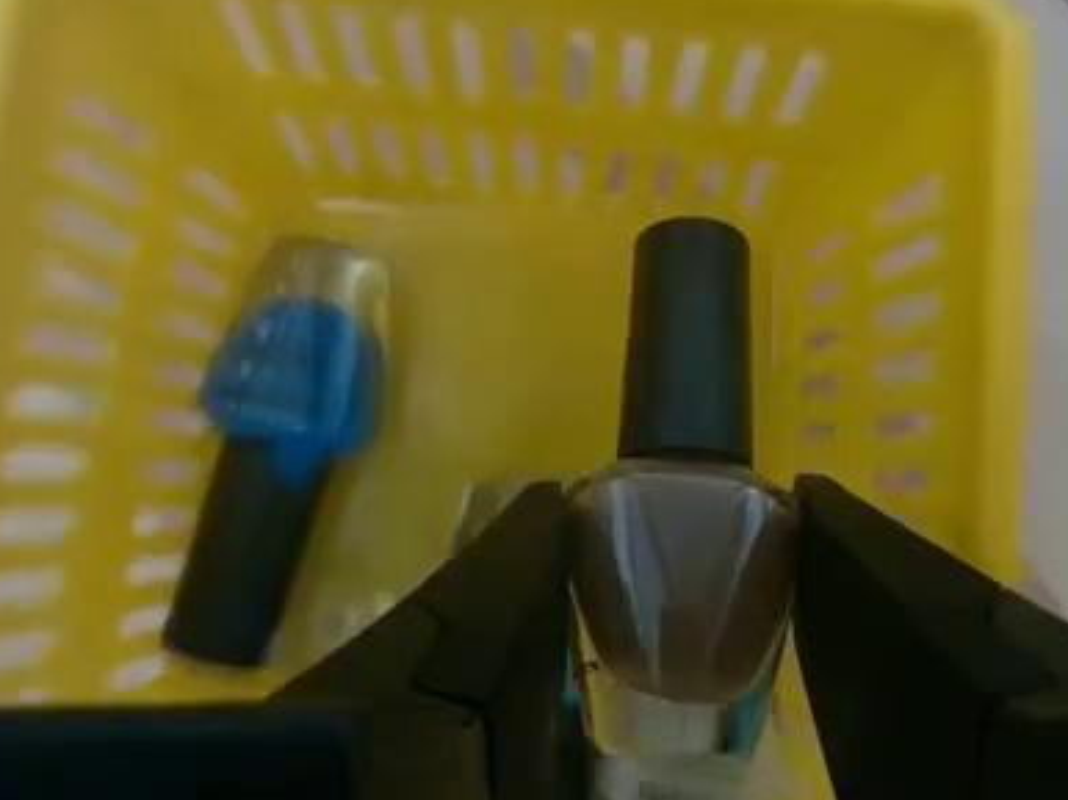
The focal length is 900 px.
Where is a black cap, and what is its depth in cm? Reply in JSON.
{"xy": [684, 419], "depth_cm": 10.4}
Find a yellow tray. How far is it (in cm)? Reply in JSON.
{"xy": [449, 95], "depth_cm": 12.3}
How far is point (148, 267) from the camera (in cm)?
12.1
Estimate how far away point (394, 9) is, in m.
0.11
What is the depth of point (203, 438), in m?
0.14
